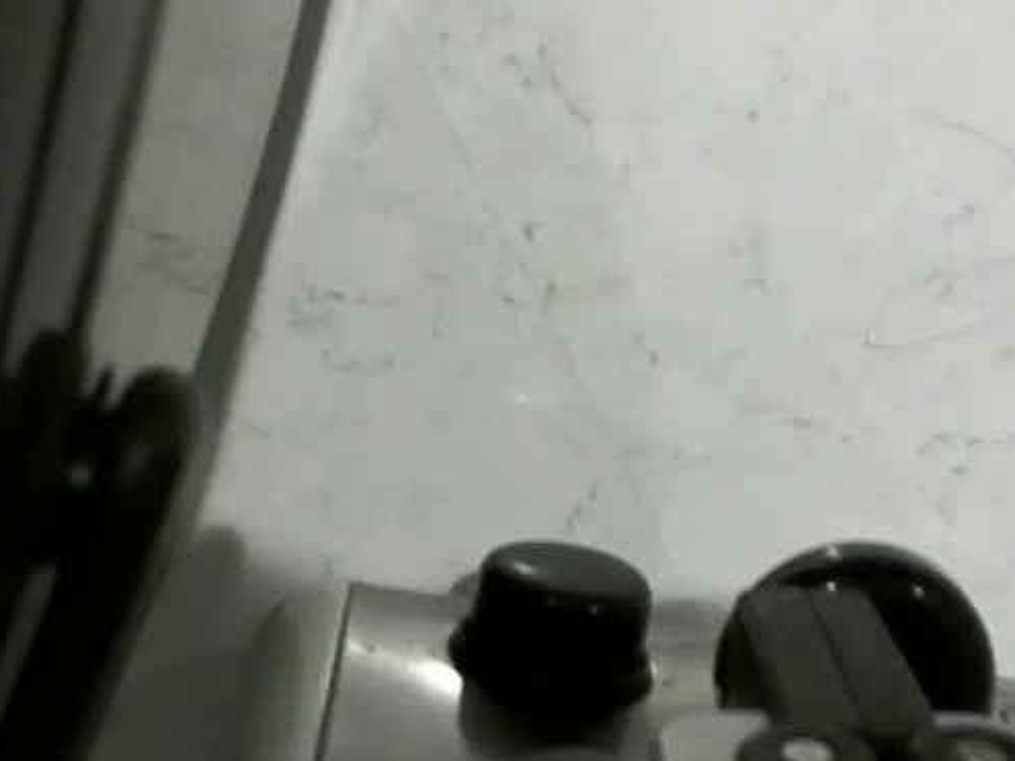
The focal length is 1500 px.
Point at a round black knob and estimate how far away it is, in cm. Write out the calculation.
Location: (546, 645)
Endpoints: (456, 630), (646, 630)
Apparent span = 646 − 456 = 190 px
True span ≈ 2.7 cm
Distance from the camera = focal length × true span / apparent span = 1500 × 2.7 / 190 = 21.3 cm
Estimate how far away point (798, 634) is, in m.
0.15
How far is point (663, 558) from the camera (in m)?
0.27
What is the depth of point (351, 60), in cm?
23.7
